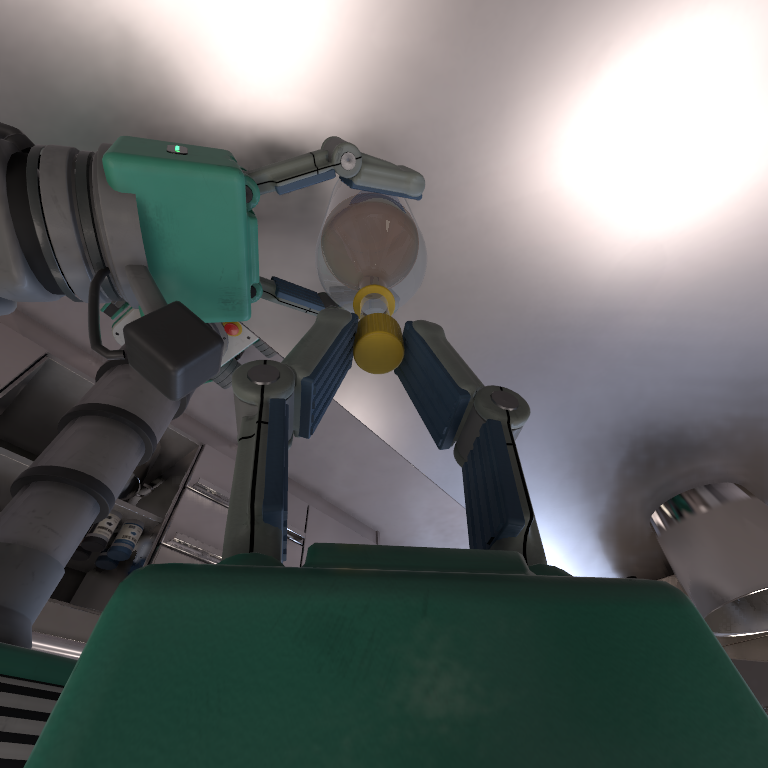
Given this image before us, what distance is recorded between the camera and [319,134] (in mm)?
268

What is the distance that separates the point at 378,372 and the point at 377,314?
2.1 centimetres

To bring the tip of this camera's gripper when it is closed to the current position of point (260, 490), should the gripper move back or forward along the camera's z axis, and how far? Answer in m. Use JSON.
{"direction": "back", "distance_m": 0.061}

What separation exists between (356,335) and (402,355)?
1.7 centimetres

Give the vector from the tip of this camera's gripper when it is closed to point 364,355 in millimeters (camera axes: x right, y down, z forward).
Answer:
(-5, -1, -2)

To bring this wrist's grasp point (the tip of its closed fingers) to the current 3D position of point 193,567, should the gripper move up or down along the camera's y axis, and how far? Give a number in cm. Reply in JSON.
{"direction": "down", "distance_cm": 3.0}

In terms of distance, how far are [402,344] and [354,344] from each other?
16 mm

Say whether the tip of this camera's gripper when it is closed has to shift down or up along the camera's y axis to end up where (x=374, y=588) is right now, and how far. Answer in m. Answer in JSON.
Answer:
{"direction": "down", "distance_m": 0.033}

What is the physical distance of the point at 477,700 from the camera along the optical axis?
35mm

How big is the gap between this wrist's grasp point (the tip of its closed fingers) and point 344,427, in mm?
1575

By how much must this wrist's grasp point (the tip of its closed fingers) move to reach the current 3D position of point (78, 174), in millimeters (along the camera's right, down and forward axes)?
(-114, -70, 12)

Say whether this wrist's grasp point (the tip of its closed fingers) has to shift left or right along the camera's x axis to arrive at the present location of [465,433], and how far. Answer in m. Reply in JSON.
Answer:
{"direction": "right", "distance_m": 0.025}

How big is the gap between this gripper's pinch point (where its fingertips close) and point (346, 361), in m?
0.011

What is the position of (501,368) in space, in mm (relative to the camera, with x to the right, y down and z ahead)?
(132, -17, 409)

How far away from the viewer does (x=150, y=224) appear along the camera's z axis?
0.149 m

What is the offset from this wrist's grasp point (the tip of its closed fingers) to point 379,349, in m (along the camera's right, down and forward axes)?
(0.001, -0.002, -0.003)

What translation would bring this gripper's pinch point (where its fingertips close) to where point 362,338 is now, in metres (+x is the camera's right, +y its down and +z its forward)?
(-0.005, -0.006, -0.006)

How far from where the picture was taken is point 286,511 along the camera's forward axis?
0.065m

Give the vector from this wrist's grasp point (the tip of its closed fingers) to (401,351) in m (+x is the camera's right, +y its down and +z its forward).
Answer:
(0.008, -0.002, -0.002)

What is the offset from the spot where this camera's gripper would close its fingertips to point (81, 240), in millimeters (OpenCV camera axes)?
(-115, -46, 15)
